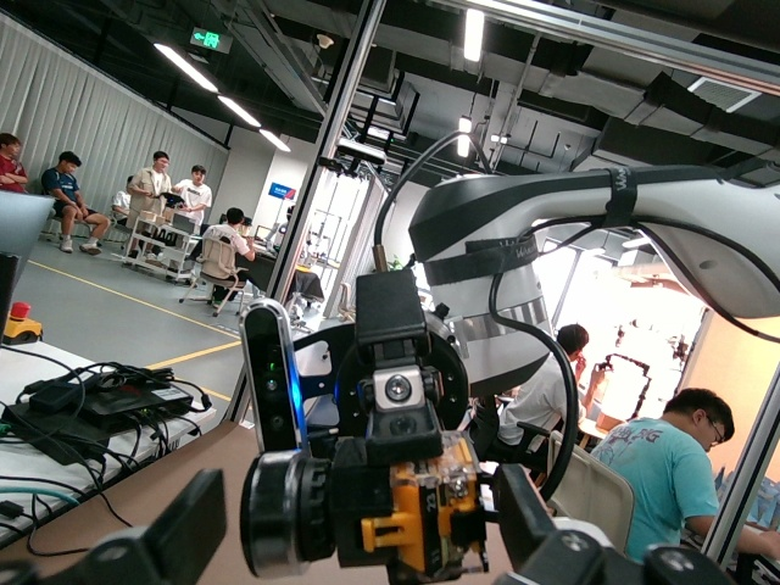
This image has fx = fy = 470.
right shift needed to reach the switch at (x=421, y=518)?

Yes.

